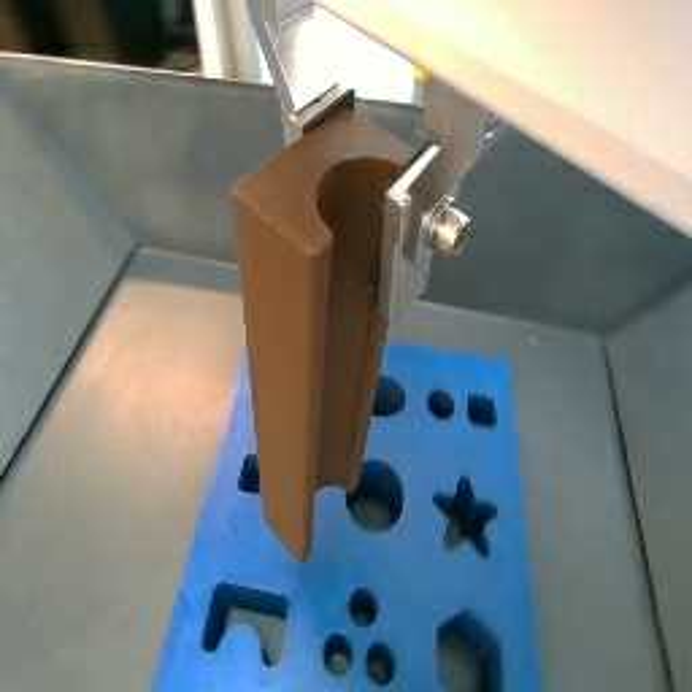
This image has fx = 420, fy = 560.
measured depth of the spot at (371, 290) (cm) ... 15
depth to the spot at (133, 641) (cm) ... 30
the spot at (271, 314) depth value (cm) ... 12
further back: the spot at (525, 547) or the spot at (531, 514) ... spot at (531, 514)
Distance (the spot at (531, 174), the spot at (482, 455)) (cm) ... 20
